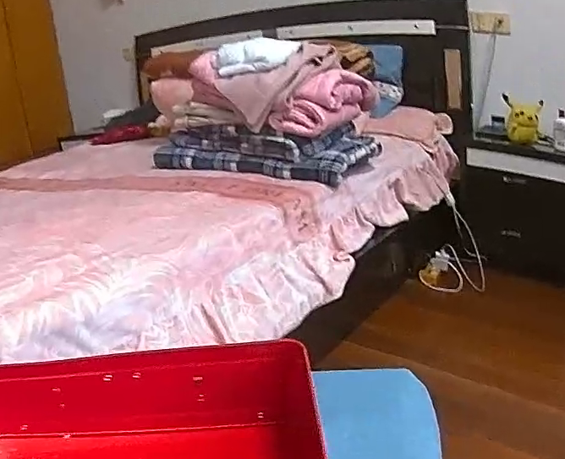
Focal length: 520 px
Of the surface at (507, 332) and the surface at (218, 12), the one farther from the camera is the surface at (218, 12).
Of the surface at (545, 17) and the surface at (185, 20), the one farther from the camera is the surface at (185, 20).
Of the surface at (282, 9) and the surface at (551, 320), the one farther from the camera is the surface at (282, 9).
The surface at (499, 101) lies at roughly 2.06 meters from the camera.
